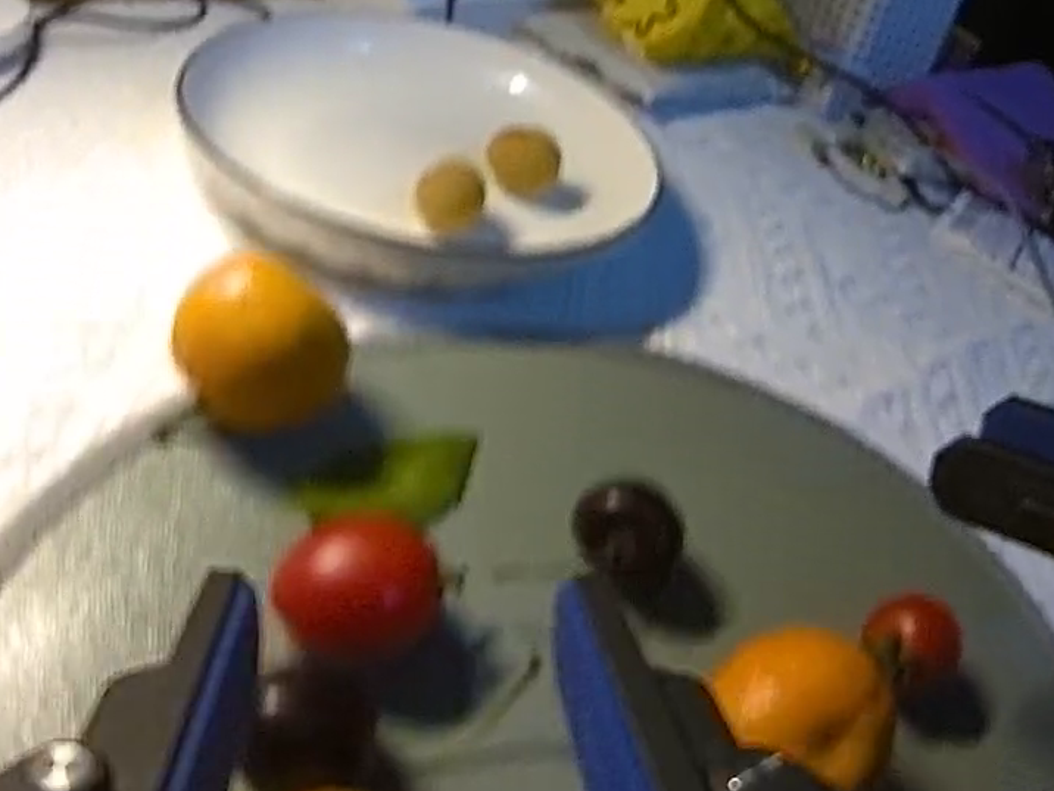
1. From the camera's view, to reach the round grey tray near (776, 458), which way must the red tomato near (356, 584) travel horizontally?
Right.
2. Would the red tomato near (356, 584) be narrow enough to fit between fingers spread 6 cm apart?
Yep.
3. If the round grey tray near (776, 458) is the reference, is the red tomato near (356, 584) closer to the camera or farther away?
Closer.
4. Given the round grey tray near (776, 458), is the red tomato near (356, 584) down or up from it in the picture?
Down.
